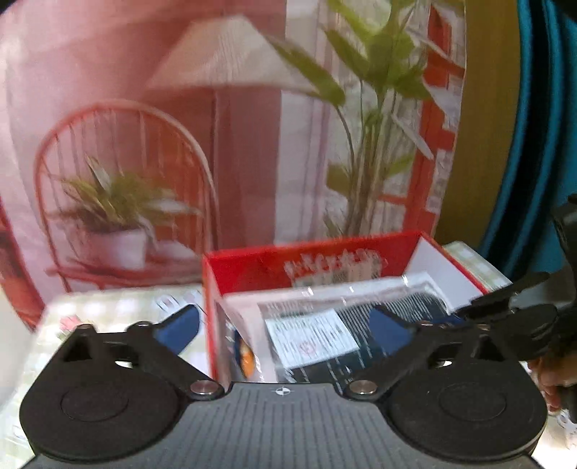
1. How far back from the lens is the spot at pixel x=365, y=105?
About 426 millimeters
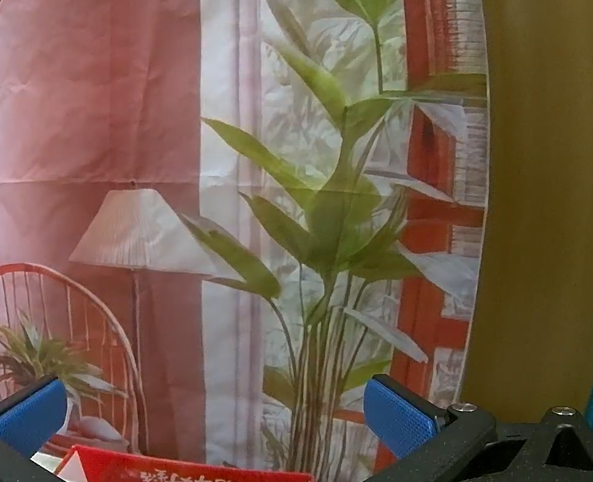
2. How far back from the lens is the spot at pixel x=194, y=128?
About 610 millimeters
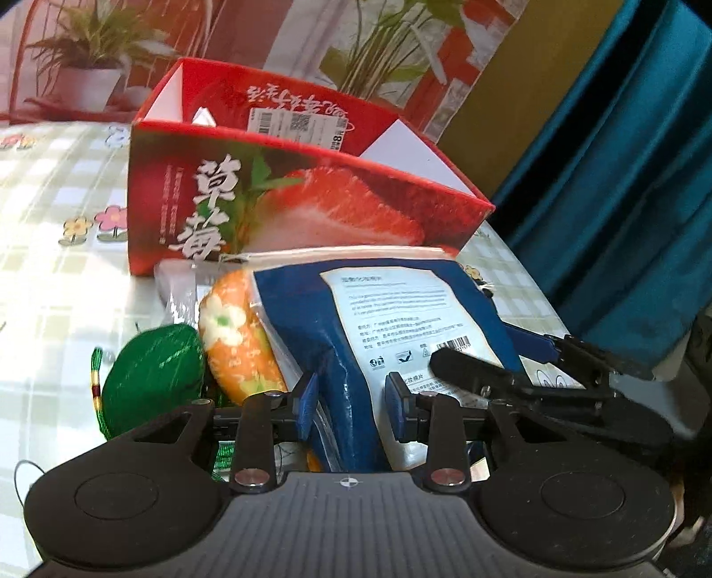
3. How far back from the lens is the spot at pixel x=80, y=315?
About 169 millimeters
